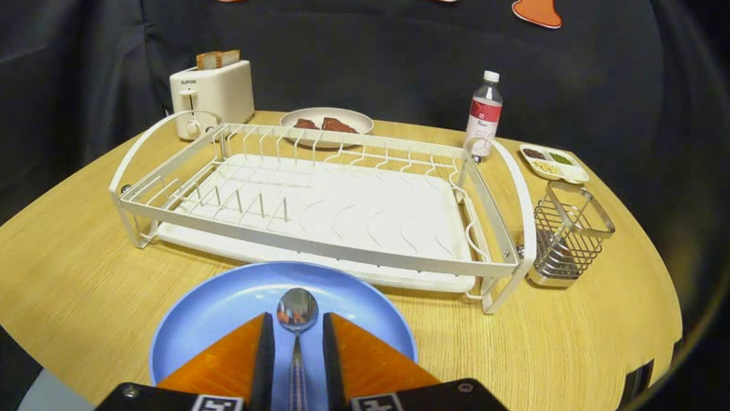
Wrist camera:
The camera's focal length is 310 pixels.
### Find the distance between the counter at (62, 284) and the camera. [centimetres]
Approximately 20.0 centimetres.

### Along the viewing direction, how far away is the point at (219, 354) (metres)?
Approximately 0.098 metres.

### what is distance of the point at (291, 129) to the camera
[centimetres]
Approximately 42.4 centimetres.

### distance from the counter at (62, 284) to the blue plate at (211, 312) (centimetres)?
Approximately 20.1 centimetres.

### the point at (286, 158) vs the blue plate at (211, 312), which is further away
The point at (286, 158).

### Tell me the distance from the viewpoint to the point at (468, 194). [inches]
Approximately 18.0 inches.

